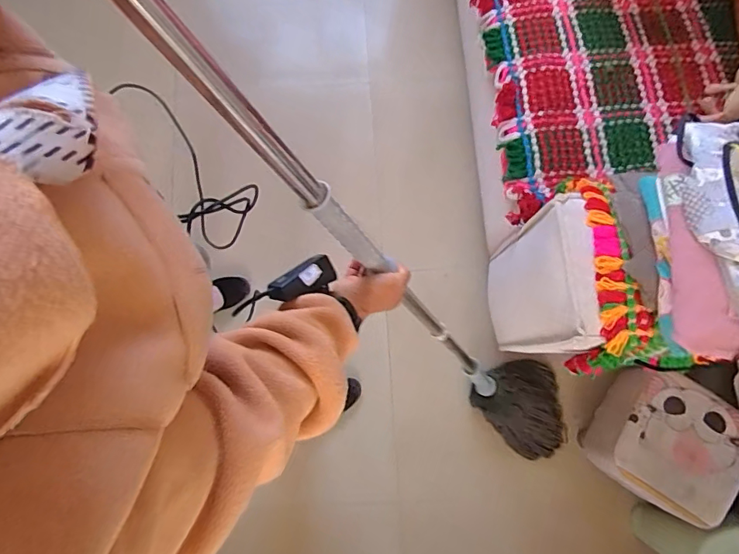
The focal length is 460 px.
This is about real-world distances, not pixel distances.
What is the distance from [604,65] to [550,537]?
1240 millimetres

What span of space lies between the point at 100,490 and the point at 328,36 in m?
1.864

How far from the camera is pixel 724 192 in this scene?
60.9cm

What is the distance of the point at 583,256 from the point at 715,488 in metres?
0.630

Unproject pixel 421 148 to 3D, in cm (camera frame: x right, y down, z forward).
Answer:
(17.7, -44.1, 157.7)

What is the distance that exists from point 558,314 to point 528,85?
508 mm

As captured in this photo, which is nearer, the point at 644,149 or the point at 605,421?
the point at 644,149

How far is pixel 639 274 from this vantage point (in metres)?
0.681

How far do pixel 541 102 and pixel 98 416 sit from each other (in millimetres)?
997

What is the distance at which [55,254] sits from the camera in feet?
0.414

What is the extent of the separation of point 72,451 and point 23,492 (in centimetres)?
1.8

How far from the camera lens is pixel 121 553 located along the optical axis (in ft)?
0.607

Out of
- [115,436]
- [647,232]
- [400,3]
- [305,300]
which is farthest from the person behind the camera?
[400,3]

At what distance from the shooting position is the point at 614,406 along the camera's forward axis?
103.1cm

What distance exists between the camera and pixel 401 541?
1.562 meters

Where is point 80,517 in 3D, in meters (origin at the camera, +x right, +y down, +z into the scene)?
(-0.096, 0.080, 0.153)

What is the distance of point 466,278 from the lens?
4.433 ft

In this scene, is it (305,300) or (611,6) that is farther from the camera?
(611,6)

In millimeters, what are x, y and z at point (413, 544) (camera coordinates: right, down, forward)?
(147, 892, 1533)

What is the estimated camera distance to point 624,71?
964 millimetres

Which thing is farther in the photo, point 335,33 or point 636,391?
point 335,33

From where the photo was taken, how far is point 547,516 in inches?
52.04

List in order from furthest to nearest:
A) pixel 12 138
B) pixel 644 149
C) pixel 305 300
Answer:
pixel 644 149
pixel 305 300
pixel 12 138
